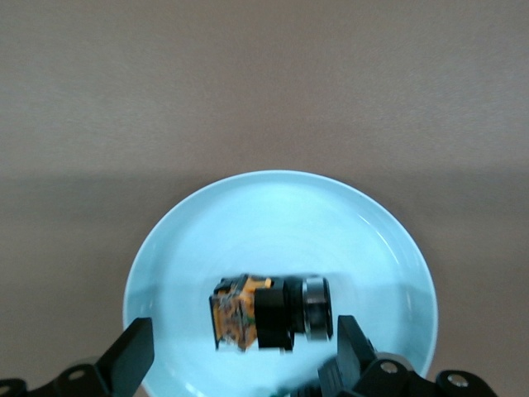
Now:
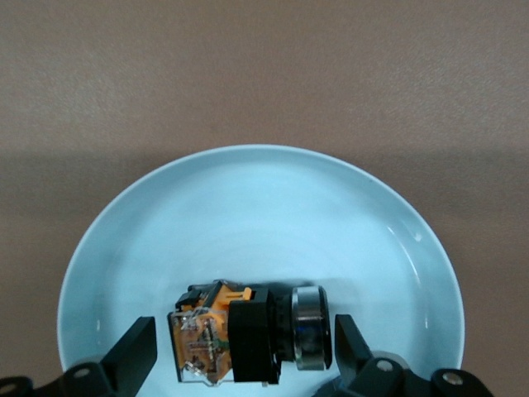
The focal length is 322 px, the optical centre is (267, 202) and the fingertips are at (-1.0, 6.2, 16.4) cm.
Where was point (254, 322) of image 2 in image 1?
[274, 304]
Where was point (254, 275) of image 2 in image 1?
[272, 269]
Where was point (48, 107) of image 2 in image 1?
[118, 141]
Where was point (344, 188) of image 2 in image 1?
[341, 202]
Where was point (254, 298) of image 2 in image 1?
[273, 286]
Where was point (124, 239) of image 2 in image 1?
[172, 242]
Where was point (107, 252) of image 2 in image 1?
[159, 253]
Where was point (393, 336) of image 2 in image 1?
[382, 317]
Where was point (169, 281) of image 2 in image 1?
[206, 275]
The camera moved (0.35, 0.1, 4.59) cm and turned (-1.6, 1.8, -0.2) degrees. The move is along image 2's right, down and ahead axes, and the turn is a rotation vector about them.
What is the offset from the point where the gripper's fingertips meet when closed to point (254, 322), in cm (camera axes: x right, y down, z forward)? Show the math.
In image 1: (274, 304)
Lens distortion: small
With the camera's turn undone = (274, 304) rotated by (1.6, -1.8, 0.2) degrees = (264, 294)
Parallax in y = 294 − 322 = -28 px
Pixels from centre = 294 − 202 = 92 px
Depth = (focal length × move down − pixels from centre × move ahead) / parallax = (322 × 0.1 − 92 × 4.59) / (-28) = (32.2 − 422.28) / (-28) = -390.08 / (-28) = 13.9 cm
Right of the camera = (x − centre x) × depth / focal length = (254 − 267) × 13.9 / 322 = -0.6 cm
Down from the camera = (y − centre y) × depth / focal length = (322 − 202) × 13.9 / 322 = 5.2 cm
Offset = (right, down, depth) − fingertips = (-0.6, 5.2, 13.9) − (-1.0, 6.2, 16.4) = (0.4, -1.0, -2.5) cm
Between the fingers? maybe
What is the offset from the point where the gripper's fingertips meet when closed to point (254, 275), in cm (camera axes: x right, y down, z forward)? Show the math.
In image 1: (272, 269)
Lens distortion: small
With the camera's turn undone = (272, 269) rotated by (1.6, -1.8, 0.2) degrees = (262, 260)
Parallax in y = 260 − 275 = -15 px
Pixels from centre = 260 − 202 = 58 px
Depth = (focal length × move down − pixels from centre × move ahead) / parallax = (322 × 0.1 − 58 × 4.59) / (-15) = (32.2 − 266.22) / (-15) = -234.02 / (-15) = 15.6 cm
Right of the camera = (x − centre x) × depth / focal length = (254 − 267) × 15.6 / 322 = -0.6 cm
Down from the camera = (y − centre y) × depth / focal length = (275 − 202) × 15.6 / 322 = 3.5 cm
Offset = (right, down, depth) − fingertips = (-0.6, 3.5, 15.6) − (-1.0, 6.2, 16.4) = (0.4, -2.7, -0.8) cm
Between the fingers? no
